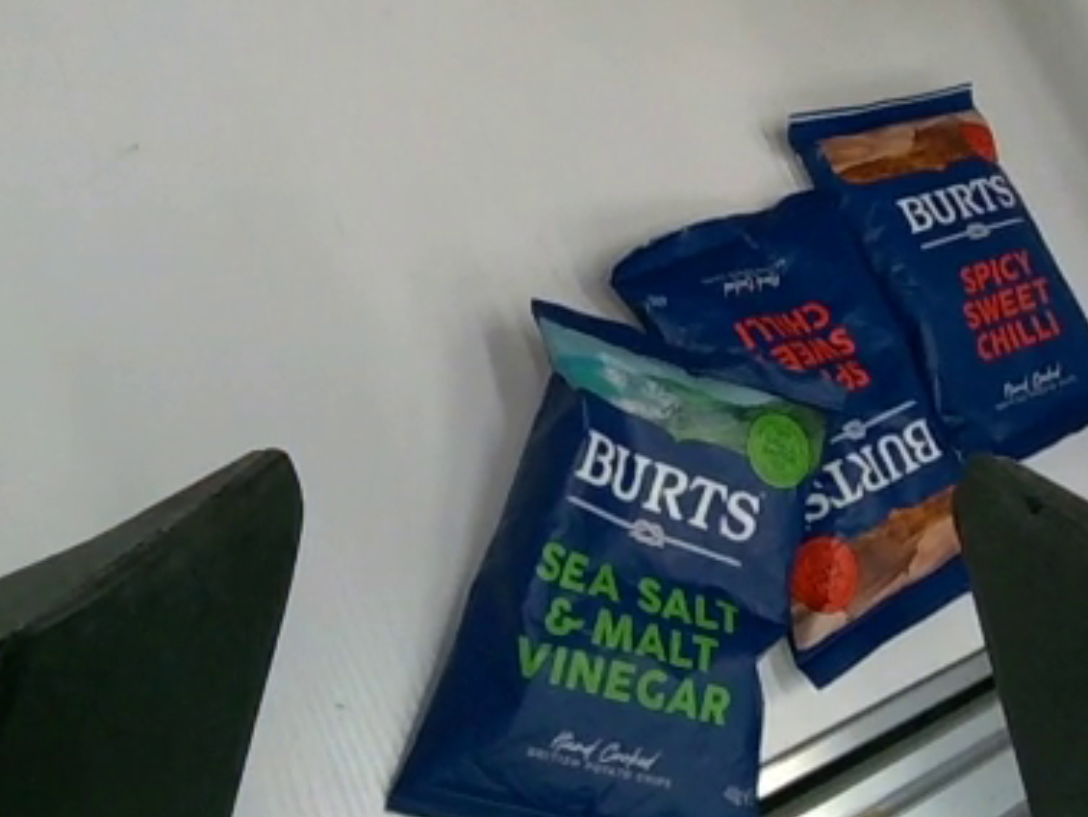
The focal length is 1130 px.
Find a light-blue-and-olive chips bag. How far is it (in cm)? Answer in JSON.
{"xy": [593, 720], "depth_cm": 38.3}
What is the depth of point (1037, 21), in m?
0.704
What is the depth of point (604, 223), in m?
0.501
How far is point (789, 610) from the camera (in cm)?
43.6
